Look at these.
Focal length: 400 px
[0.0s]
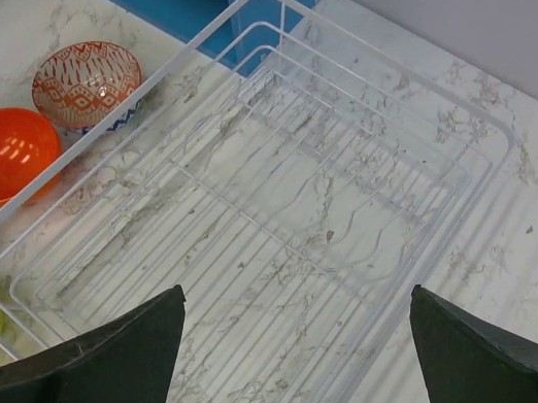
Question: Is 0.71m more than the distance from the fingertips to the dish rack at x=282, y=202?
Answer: Yes.

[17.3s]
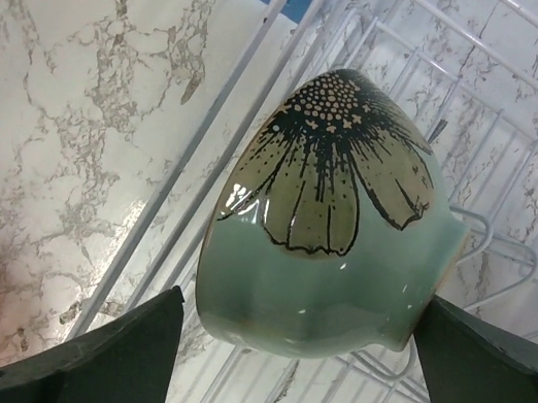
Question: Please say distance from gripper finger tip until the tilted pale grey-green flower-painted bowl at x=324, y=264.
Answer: Approx. 0.037m.

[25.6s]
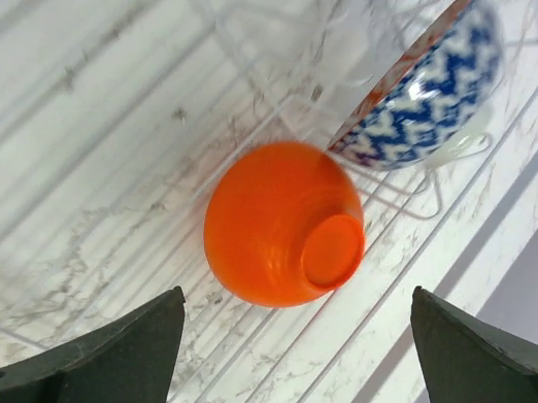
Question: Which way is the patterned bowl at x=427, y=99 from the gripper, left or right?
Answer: Right.

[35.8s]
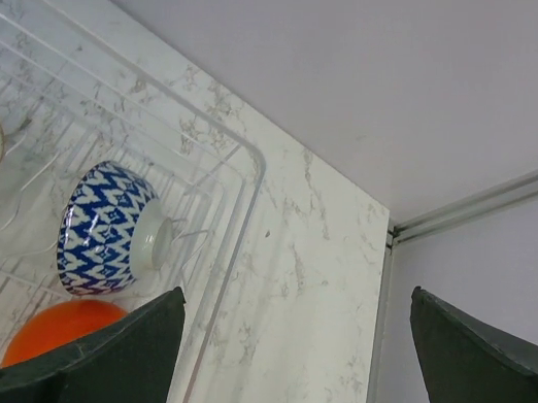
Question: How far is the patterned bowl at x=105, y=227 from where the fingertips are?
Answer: Approx. 0.203m.

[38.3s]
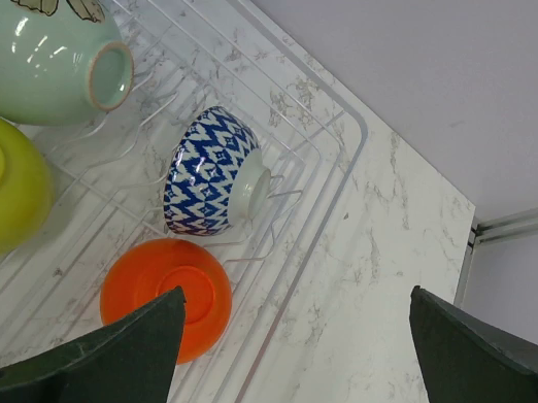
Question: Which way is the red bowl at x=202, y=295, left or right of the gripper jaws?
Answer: Left.

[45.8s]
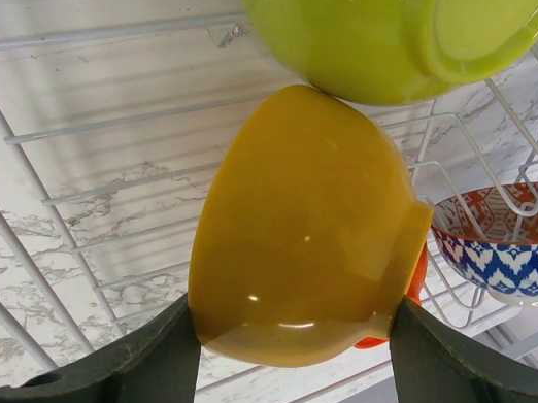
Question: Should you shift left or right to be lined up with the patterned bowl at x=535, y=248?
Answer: Right.

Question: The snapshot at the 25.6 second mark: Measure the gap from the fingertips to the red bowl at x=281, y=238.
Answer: Approx. 0.075m.

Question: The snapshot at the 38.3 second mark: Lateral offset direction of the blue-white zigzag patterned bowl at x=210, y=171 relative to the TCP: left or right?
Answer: Left.

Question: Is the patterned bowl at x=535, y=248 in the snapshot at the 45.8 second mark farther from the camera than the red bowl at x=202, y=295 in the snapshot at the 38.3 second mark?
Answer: No.

